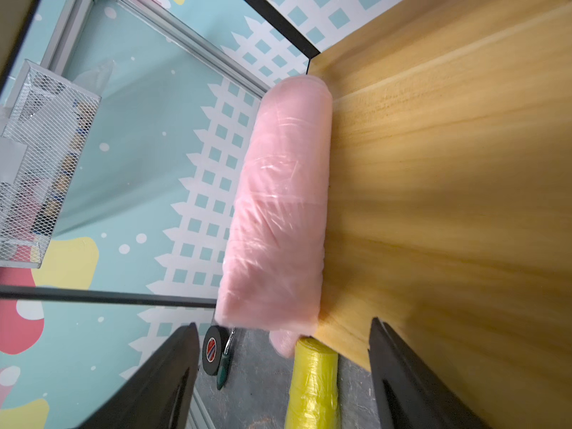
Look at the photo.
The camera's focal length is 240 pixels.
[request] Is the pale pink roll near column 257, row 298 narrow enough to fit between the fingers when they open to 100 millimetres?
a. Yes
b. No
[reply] a
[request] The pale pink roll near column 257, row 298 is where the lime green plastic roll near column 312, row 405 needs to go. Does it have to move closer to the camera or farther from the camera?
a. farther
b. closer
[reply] b
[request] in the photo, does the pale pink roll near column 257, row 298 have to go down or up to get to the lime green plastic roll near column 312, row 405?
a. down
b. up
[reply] a
